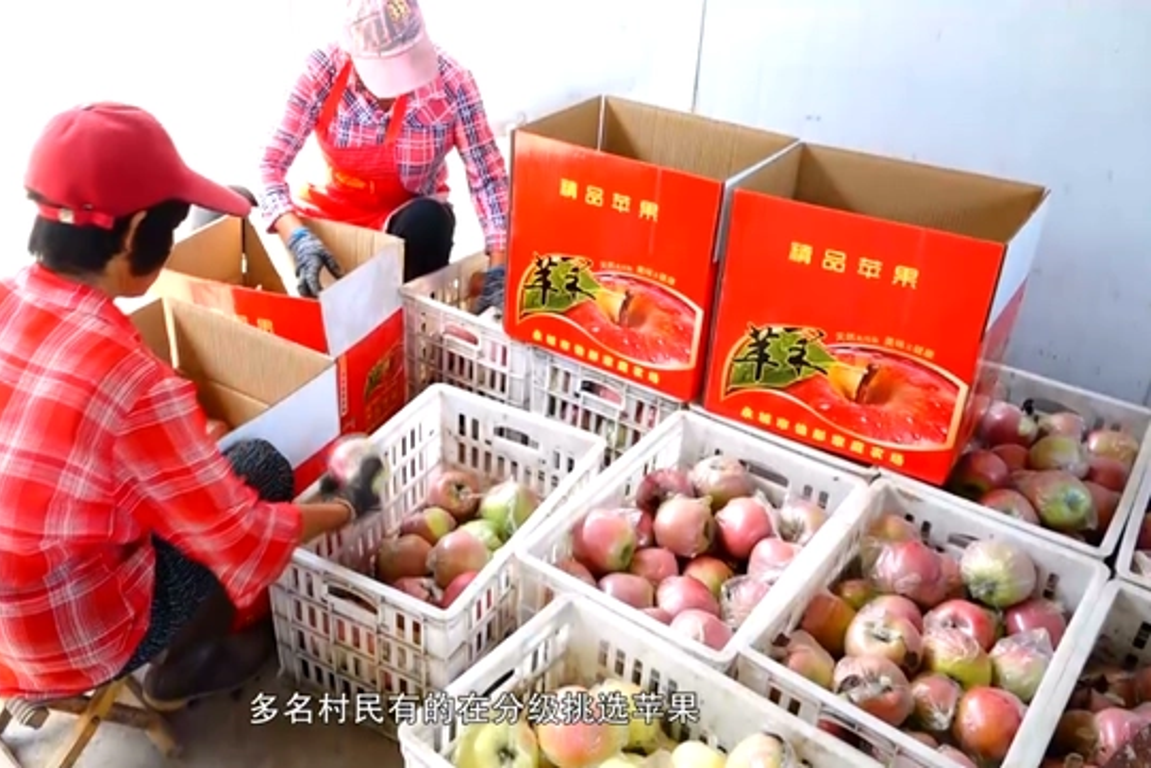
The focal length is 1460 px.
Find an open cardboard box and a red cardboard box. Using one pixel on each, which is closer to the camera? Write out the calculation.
Open cardboard box: at (301, 320), depth ≈ 222.9 cm
Red cardboard box: at (871, 303), depth ≈ 188.7 cm
Depths: 188.7 < 222.9
Closer: red cardboard box
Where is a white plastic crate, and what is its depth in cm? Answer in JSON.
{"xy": [690, 449], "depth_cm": 212.9}
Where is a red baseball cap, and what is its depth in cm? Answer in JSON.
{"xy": [115, 169], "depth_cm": 163.7}
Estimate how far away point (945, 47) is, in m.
2.509
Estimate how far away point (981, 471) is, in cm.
202.5
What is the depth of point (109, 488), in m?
1.682
